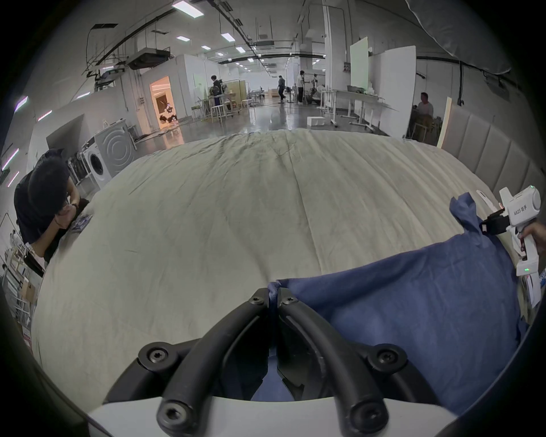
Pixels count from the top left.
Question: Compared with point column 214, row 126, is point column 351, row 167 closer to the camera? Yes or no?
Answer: Yes.

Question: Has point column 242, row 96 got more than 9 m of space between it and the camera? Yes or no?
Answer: No.

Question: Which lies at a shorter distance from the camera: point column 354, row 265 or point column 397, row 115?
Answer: Point column 354, row 265.

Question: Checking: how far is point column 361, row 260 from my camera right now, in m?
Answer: 0.18 m.

